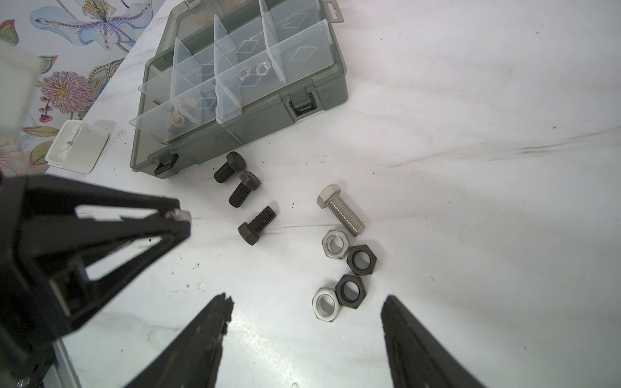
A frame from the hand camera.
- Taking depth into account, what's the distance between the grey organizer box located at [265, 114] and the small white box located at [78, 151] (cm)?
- Around 39.3 centimeters
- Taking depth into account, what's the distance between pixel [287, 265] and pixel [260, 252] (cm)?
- Around 3.5 centimeters
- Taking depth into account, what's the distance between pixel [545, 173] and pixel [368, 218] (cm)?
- Around 14.2 centimeters
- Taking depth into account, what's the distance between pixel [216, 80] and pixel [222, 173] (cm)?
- Around 10.6 centimeters
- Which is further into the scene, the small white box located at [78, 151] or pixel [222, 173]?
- The small white box located at [78, 151]
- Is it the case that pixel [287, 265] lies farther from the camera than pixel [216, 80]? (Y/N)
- N
